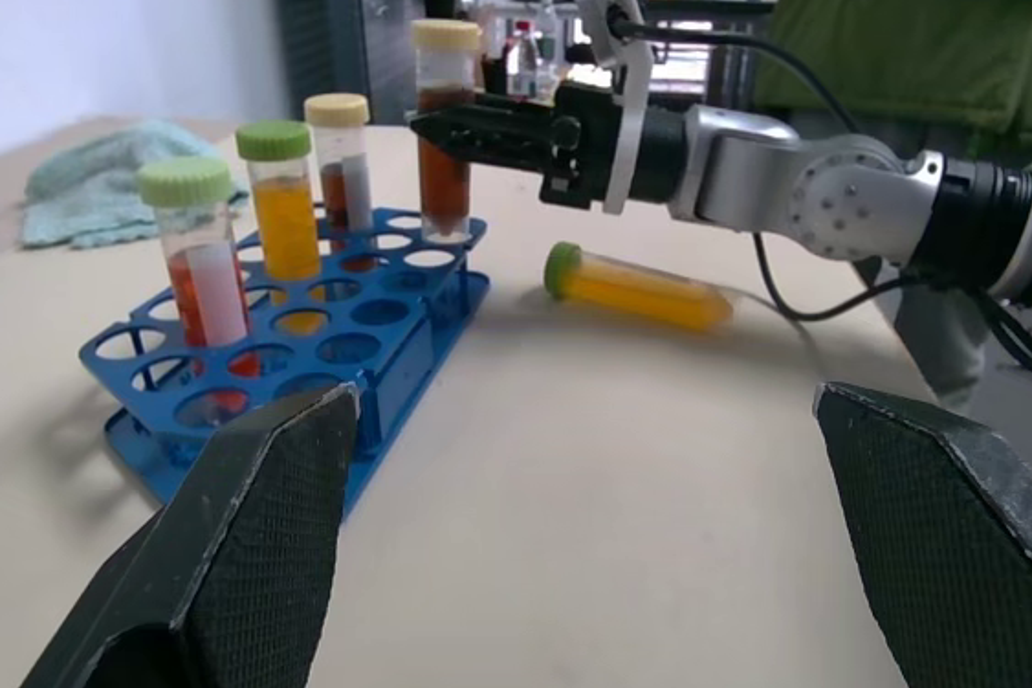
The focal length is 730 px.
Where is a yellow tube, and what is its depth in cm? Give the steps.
Position in the image: (583, 277)
Opposite edges: (547, 266), (730, 312)
Size in the image = sqrt((730 - 547)^2 + (312 - 266)^2) = 189 px
Real size ≈ 11.0 cm
Depth = focal length * real size / size in the image = 730 * 11.0 / 189 = 42.5 cm
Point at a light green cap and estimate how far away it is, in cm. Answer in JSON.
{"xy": [180, 182], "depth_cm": 27.0}
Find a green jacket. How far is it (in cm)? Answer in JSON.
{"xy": [933, 11], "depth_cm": 86.8}
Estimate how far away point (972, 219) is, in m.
0.339
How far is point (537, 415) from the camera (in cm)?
34.2
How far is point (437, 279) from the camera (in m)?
0.370
